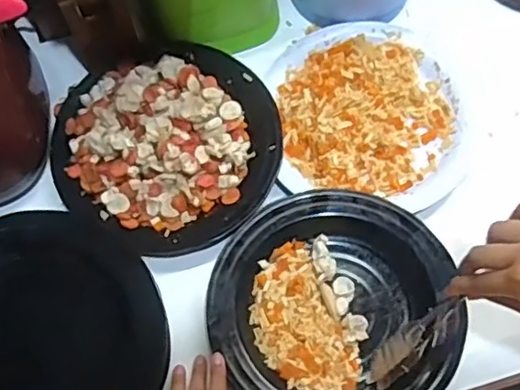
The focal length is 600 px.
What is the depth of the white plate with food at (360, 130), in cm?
61.9
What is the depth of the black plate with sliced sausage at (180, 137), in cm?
59.2
